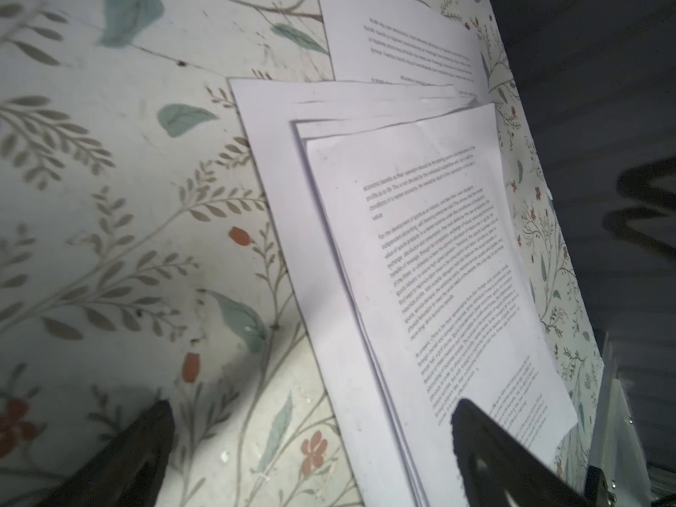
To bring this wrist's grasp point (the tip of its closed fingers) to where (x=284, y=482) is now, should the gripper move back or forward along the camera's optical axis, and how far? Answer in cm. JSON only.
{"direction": "forward", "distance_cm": 2.4}

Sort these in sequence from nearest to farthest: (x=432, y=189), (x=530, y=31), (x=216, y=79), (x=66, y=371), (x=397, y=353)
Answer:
(x=66, y=371) → (x=216, y=79) → (x=397, y=353) → (x=432, y=189) → (x=530, y=31)

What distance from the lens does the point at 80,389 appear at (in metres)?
0.079

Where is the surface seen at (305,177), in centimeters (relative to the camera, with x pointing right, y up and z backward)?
(-1.7, 3.5, -13.9)

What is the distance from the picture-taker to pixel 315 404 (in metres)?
0.131

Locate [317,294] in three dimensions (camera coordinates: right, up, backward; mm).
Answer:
(-10, -18, -138)

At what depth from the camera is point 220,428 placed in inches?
4.07

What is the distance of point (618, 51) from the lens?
13.79 inches

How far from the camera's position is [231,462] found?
4.12 inches

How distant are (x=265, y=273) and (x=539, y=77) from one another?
46.2 cm

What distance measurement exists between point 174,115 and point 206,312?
0.237ft

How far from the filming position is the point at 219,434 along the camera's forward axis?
103 mm

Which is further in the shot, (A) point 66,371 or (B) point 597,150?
(B) point 597,150

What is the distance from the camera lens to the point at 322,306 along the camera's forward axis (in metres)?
0.138

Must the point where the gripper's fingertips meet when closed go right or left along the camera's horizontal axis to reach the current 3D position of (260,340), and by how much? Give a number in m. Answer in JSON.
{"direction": "left", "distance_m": 0.023}

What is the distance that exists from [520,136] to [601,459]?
383 millimetres

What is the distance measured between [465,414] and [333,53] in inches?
6.90

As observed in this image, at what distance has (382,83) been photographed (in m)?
0.189

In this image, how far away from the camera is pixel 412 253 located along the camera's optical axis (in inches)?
7.43

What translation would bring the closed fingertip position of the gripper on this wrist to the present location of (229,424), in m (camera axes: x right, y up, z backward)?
(-0.032, -0.010, -0.012)

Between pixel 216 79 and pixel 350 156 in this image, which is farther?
pixel 350 156

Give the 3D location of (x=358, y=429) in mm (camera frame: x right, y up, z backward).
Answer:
(10, -83, -145)

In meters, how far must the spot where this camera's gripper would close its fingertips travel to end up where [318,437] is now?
0.046

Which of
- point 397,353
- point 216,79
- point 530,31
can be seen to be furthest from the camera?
point 530,31

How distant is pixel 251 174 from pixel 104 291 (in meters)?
0.069

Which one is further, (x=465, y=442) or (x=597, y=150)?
(x=597, y=150)

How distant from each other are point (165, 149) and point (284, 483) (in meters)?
0.134
